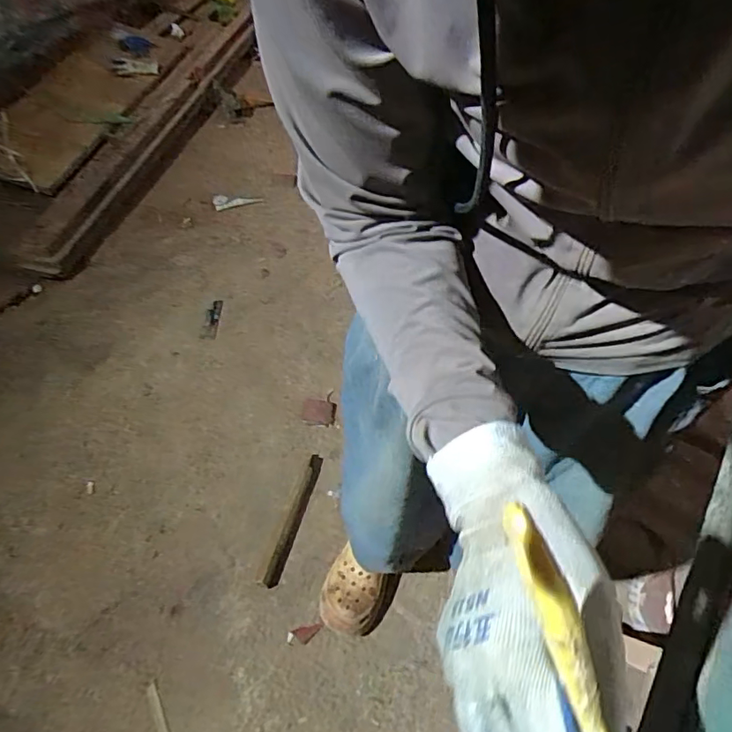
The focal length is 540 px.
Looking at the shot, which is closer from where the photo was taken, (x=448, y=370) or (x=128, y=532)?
(x=448, y=370)

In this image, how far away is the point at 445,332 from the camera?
0.32 metres

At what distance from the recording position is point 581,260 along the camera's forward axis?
0.979 feet

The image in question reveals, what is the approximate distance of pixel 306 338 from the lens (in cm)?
156.2

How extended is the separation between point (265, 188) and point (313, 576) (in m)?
1.56

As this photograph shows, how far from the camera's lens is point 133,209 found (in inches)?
81.59

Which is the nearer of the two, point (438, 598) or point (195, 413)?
point (438, 598)

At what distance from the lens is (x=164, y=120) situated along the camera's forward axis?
7.760ft

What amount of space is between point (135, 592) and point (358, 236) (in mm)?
1038

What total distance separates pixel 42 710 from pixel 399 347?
3.531 ft

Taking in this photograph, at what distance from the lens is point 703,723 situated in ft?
0.83

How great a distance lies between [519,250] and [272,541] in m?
0.96

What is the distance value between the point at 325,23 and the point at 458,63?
6.3 cm

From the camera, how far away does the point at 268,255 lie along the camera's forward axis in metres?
1.83

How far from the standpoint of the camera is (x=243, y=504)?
1.24 meters

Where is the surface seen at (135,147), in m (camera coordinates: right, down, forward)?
(-0.949, -0.898, 2.237)

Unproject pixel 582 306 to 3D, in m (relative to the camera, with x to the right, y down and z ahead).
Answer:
(0.145, -0.040, 0.363)

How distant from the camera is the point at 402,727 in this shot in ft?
3.25

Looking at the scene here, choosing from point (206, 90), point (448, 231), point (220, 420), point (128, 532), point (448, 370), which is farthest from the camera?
point (206, 90)

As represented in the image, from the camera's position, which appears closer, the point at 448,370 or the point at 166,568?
the point at 448,370

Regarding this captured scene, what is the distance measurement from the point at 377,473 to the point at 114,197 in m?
1.88

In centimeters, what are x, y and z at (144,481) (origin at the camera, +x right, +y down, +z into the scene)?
(-51.6, 26.8, 126.5)

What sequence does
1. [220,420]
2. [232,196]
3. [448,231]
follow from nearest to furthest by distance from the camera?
[448,231] → [220,420] → [232,196]
